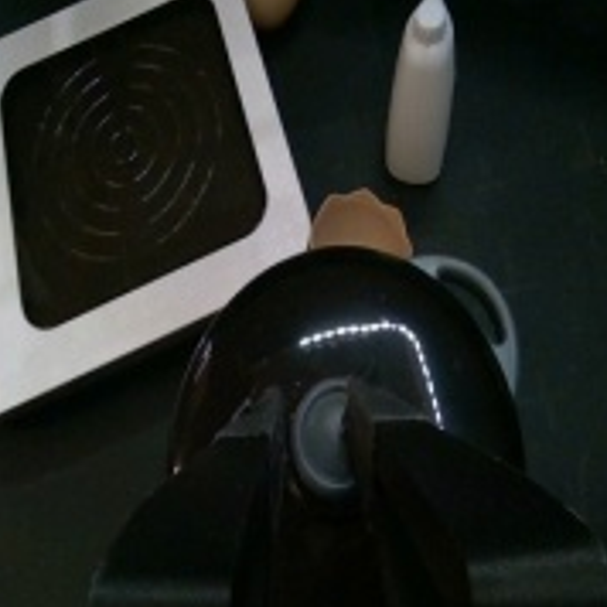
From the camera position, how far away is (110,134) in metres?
0.266

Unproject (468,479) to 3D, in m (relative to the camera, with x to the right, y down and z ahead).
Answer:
(0.028, 0.023, 0.091)

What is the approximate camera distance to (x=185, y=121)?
0.264 meters

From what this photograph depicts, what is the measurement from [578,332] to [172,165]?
196mm

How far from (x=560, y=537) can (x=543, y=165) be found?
0.225 m

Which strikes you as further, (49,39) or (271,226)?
(49,39)

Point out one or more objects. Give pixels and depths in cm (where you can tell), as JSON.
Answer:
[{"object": "pot lid", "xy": [366, 329]}, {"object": "white bottle", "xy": [421, 83], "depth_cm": 23.2}, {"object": "small grey knob", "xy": [325, 424]}]

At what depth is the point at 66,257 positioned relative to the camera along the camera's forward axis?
0.246 meters

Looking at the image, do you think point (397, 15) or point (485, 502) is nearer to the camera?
point (485, 502)

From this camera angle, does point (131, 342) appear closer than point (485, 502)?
No

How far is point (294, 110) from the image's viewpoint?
11.63 inches

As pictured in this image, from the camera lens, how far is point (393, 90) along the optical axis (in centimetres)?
24.5

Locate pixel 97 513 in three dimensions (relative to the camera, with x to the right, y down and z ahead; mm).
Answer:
(-93, 71, 236)

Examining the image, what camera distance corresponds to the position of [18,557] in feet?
0.761

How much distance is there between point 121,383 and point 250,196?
92 millimetres

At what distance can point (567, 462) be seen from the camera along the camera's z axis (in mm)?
225

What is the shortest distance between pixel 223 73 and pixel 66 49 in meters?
0.088

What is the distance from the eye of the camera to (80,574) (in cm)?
22.8
